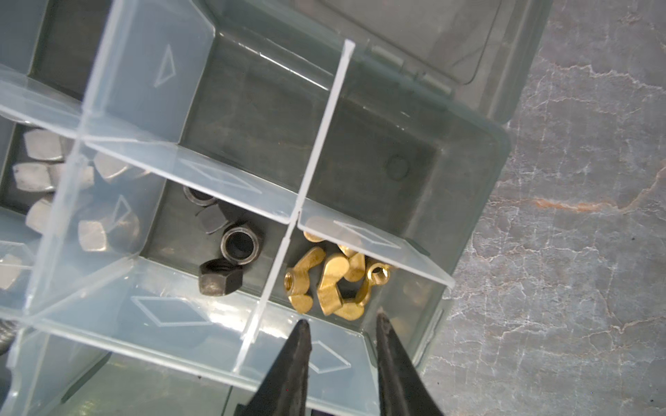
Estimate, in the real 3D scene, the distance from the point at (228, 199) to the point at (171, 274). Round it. 0.08 m
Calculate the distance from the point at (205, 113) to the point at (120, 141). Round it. 0.05 m
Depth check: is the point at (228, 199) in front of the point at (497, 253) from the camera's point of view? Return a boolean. true
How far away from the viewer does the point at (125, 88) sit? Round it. 0.08 m
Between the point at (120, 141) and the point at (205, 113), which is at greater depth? the point at (205, 113)
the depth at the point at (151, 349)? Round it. 0.09 m
